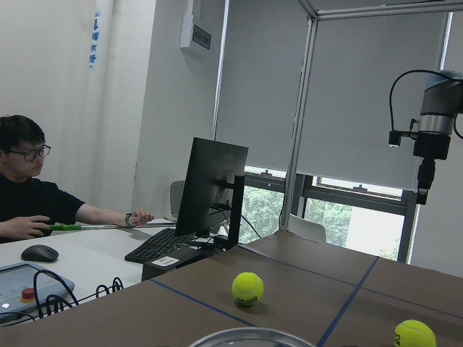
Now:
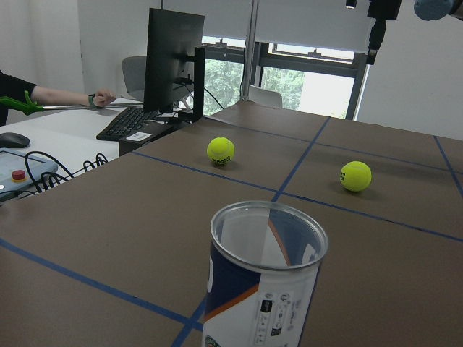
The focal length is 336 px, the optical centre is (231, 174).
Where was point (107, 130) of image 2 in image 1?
[137, 251]
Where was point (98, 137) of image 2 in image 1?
[126, 258]
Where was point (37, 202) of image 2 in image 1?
[24, 333]
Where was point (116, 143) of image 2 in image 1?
[141, 266]
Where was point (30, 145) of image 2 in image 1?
[57, 260]
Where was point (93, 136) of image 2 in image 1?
[122, 256]
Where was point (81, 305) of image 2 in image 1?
out of view
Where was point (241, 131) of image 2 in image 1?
[275, 266]
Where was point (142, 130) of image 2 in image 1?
[171, 254]
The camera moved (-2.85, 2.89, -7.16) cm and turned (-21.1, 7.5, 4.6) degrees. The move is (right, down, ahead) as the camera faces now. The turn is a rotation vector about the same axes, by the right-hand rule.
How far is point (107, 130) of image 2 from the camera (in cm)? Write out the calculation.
In image 1: (137, 251)
Lens distortion: small
Corrected for the turn = (137, 251) rotated by (21.1, -7.5, -4.6) degrees = (91, 136)
Parallax in x = 91 - 107 = -16 px
Pixels from centre = 91 - 231 = -140 px
Depth = (focal length × move right - pixels from centre × move ahead) / parallax = (336 × (-2.85) - (-140) × (-7.16)) / (-16) = (-957.6 - 1002.4) / (-16) = -1960 / (-16) = 122.5 cm
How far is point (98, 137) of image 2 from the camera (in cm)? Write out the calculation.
In image 1: (126, 258)
Lens distortion: small
Corrected for the turn = (126, 258) rotated by (21.1, -7.5, -4.6) degrees = (81, 143)
Parallax in x = 81 - 98 = -17 px
Pixels from centre = 81 - 231 = -150 px
Depth = (focal length × move right - pixels from centre × move ahead) / parallax = (336 × (-2.85) - (-150) × (-7.16)) / (-17) = (-957.6 - 1074) / (-17) = -2031.6 / (-17) = 119.5 cm
